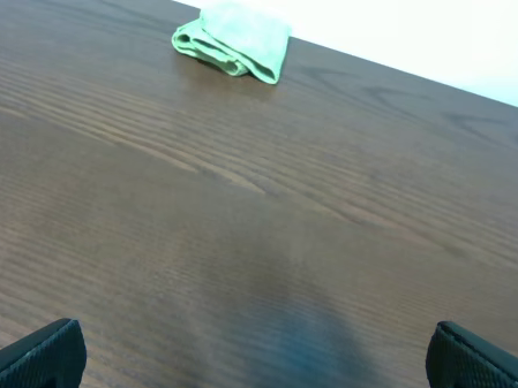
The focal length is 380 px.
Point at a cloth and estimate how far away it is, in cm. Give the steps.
Position in the image: (235, 38)
Opposite edges: (190, 22), (283, 58)
Span in the image = sqrt((283 - 190)^2 + (58 - 22)^2) = 100 px
True span ≈ 11.8 cm
Depth = focal length * true span / span in the image = 380 * 11.8 / 100 = 44.8 cm
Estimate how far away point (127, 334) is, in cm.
21.9
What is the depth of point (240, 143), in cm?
36.3
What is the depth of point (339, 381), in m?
0.23
